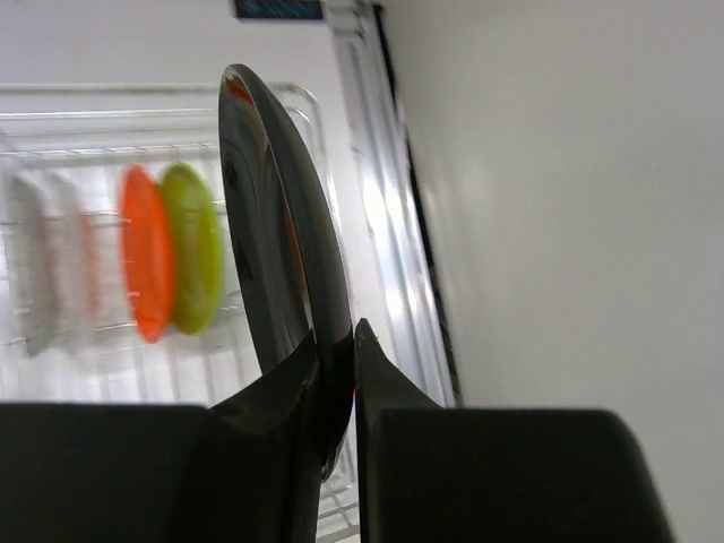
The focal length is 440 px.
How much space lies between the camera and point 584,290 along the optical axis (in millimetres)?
366

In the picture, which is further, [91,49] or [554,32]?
[91,49]

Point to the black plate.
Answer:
(277,266)

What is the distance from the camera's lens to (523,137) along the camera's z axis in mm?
406

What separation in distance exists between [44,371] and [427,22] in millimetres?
549

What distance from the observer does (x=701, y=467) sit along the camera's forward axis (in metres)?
0.296

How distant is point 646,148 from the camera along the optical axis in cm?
29.7

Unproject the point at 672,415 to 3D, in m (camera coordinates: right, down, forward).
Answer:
(0.219, 0.097, 0.309)

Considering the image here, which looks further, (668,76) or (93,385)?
(93,385)

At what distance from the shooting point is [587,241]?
0.355 m

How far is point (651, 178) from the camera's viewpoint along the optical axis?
0.974ft

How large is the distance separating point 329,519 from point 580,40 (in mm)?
512

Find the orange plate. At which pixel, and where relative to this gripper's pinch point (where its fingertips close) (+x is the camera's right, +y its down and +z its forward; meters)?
[145, 251], offset (-0.167, -0.038, 0.203)

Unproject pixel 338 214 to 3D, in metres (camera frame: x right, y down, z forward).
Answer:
(-0.028, -0.075, 0.522)

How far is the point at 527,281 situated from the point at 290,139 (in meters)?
0.363

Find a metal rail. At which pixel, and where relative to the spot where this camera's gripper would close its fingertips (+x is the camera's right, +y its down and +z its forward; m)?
(390, 238), offset (0.042, -0.067, 0.413)

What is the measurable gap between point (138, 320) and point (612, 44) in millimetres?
439

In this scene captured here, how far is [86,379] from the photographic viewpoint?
1.387 ft

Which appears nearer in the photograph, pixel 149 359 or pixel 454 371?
pixel 149 359

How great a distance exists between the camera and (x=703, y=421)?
29.0cm

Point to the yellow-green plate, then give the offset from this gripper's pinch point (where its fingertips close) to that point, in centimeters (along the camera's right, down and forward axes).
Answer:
(195, 247), offset (-12.8, -4.2, 20.7)
